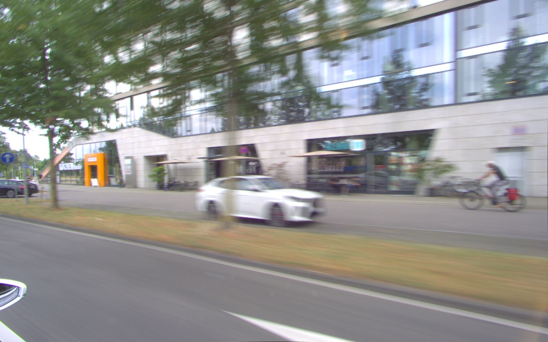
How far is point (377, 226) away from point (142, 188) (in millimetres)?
26589

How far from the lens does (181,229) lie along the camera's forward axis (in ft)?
25.2

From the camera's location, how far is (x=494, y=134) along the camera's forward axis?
47.6 ft

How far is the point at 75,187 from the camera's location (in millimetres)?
33301

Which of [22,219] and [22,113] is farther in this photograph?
[22,113]

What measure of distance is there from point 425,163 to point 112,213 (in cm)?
1624

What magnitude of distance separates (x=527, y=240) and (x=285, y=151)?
15.8m

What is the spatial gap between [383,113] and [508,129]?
6251 millimetres

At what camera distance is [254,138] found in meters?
22.6

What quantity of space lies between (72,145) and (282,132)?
113ft

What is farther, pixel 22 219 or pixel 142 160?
pixel 142 160

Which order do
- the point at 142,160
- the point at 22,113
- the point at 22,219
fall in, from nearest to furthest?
the point at 22,219
the point at 22,113
the point at 142,160

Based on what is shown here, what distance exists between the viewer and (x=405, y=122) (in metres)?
16.7

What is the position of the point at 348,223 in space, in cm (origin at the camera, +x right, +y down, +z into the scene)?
(248, 151, 932)

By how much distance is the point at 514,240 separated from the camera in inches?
255

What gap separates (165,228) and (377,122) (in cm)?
1441

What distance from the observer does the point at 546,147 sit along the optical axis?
44.2ft

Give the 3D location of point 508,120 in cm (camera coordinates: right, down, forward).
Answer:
(1185, -272, 1417)

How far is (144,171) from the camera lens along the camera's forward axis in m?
30.6

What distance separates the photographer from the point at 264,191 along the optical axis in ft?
28.8

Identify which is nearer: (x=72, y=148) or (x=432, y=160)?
(x=432, y=160)

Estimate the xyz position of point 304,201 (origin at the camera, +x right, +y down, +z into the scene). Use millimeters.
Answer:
(901, 737, 8360)

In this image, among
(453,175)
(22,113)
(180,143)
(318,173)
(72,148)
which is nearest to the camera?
(22,113)
